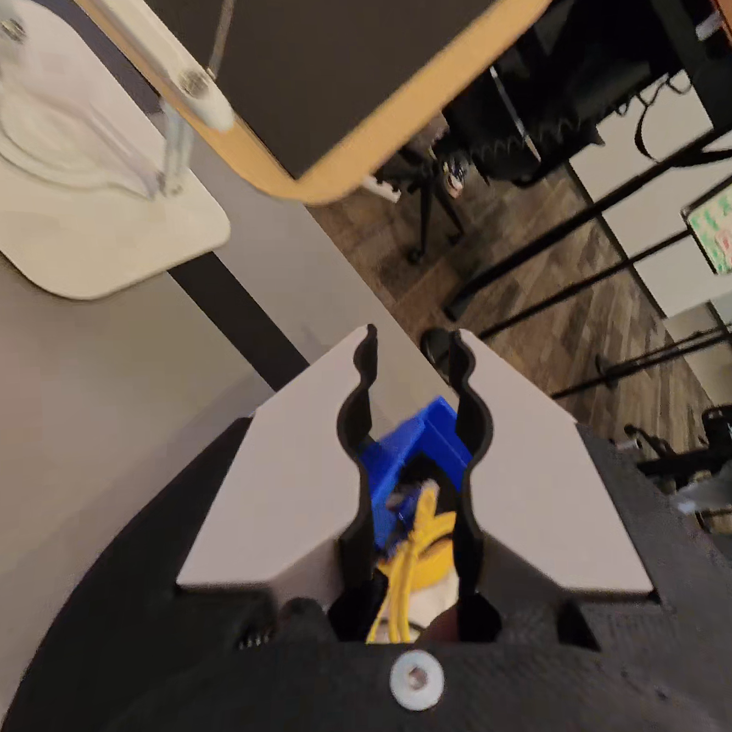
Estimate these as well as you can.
The spot at pixel (719, 542) vs the spot at pixel (364, 226): how much deeper into the scene is the first, in feet? Number only.
Answer: 1.3
The spot at pixel (123, 208) vs the spot at pixel (550, 234): is the first one farther from the camera? Write 1 for yes and 0 for no.
Answer: 0
What's the depth to the spot at pixel (681, 404), in feet? Number only.
Answer: 11.9
Of the spot at pixel (373, 5) and the spot at pixel (417, 296), which one is farther from the camera?
Answer: spot at pixel (417, 296)
how far is it the spot at pixel (681, 404) to the spot at pixel (373, 5)
(in feet) Number only.
Answer: 14.6
